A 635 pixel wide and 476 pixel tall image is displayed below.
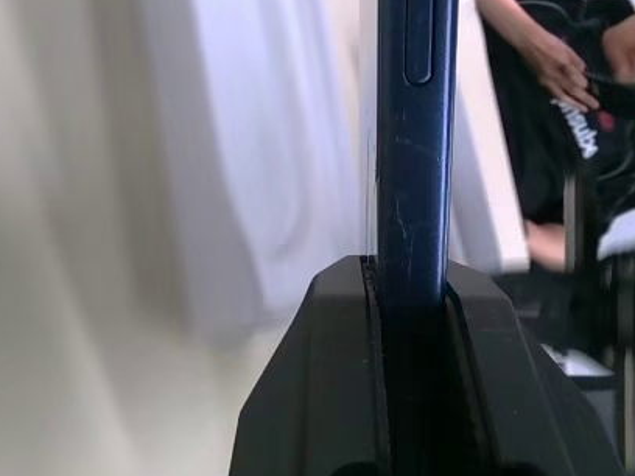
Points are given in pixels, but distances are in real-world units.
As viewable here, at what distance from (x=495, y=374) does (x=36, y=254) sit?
0.380 feet

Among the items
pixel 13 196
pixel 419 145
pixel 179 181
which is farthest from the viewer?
pixel 179 181

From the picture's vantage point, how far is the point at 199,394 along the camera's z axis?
0.589 feet

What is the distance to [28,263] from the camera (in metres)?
0.142

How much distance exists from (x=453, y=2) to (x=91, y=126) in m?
0.119

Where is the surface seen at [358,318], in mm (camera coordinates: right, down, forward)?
(5, 10, 76)

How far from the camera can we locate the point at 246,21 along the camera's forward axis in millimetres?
230

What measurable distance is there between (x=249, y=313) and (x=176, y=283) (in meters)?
0.031

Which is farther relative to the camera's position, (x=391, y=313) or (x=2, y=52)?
(x=2, y=52)

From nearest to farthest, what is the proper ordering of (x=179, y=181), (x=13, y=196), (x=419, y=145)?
1. (x=419, y=145)
2. (x=13, y=196)
3. (x=179, y=181)

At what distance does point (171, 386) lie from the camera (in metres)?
0.171

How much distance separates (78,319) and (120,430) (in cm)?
3.0

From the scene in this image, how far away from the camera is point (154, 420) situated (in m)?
0.165

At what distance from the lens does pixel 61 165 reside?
0.506 feet

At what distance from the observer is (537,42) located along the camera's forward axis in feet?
3.362

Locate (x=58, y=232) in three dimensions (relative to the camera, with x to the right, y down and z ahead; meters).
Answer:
(-0.063, -0.001, 0.150)

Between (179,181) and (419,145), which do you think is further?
(179,181)

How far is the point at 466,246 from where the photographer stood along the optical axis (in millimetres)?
397

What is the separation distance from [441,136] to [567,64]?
1.081 m

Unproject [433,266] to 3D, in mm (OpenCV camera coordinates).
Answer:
(15, 4, 77)

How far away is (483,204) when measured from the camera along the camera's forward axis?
40.0 cm

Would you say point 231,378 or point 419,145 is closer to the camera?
point 419,145

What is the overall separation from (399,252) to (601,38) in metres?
1.134
